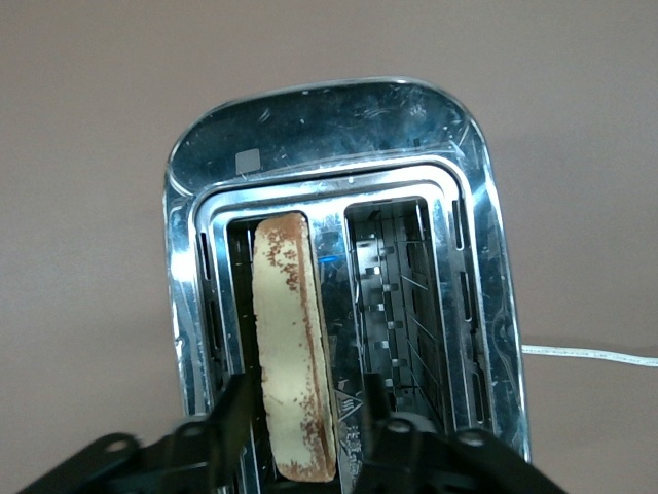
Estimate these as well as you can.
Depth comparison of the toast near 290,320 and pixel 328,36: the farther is pixel 328,36.
